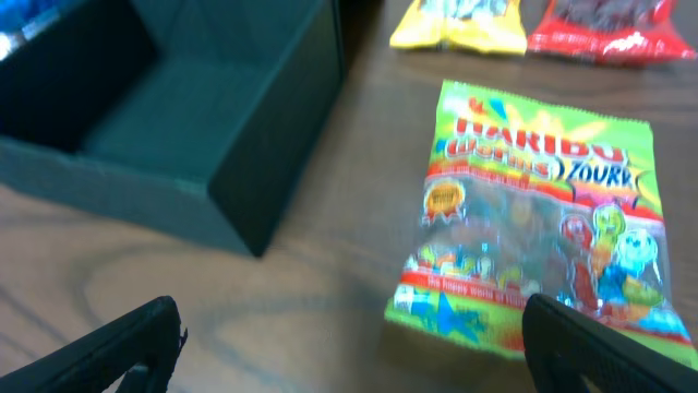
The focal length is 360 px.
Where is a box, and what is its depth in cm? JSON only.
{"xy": [168, 96], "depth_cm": 31.8}
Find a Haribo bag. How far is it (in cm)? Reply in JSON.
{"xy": [618, 32], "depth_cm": 27.0}
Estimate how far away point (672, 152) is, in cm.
23.9
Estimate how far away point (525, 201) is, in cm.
20.9
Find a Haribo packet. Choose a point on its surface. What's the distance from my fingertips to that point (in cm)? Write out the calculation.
Where the fingertips would meet: at (345, 324), depth ≈ 9.5 cm
Haribo packet: at (476, 25), depth ≈ 29.3 cm
Ahead = object depth - fingertip depth = 29.3 - 9.5 = 19.8 cm
Right of the fingertips ≈ 10.9 cm
Down from the fingertips ≈ -17.6 cm
Distance = sqrt(ahead^2 + right^2 + down^2) = sqrt(19.8^2 + 10.9^2 + (-17.6)^2) = 28.6 cm
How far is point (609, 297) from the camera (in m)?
0.177
